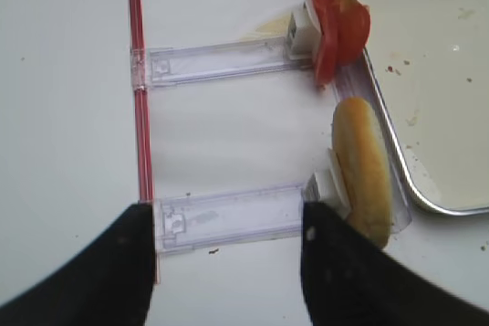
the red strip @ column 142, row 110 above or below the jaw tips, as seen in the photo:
above
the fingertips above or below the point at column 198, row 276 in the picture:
above
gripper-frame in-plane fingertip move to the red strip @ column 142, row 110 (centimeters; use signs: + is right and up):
[-6.7, -4.8]
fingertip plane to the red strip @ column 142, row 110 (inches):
9.6
